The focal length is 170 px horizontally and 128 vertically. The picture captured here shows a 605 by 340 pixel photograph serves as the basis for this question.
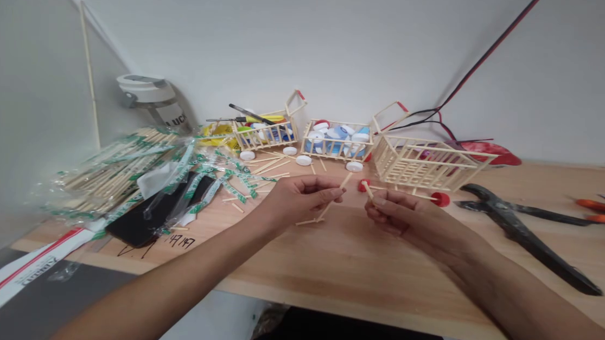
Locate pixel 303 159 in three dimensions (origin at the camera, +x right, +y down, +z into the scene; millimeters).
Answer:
(2, -29, 353)

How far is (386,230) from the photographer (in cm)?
23.6

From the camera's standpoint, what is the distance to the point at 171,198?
0.290m

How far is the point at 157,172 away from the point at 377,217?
0.366 m

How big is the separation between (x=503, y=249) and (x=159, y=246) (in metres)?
0.501

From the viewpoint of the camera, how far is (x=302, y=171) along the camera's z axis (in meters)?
0.364

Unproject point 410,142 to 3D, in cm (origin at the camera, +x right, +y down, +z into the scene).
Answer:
(21.0, -7.3, 34.9)

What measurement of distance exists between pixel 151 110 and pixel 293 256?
0.478 m

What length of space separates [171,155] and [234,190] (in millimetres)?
175

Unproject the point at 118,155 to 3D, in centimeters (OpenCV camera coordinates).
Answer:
(-32.6, -3.4, 28.4)

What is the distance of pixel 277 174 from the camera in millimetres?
355

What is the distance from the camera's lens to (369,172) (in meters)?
0.378

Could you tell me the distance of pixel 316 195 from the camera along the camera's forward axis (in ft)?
0.722

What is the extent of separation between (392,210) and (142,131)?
0.482 meters

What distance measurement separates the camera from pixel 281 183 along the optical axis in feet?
0.752

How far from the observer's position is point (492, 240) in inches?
11.16

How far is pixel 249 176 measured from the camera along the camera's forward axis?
1.093 feet
